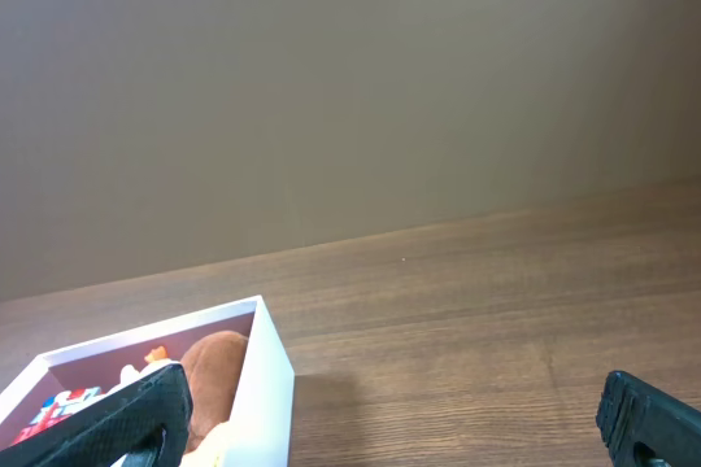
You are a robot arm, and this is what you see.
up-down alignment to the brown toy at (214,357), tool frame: 13.7 cm down
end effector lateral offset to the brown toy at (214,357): 13.7 cm to the left
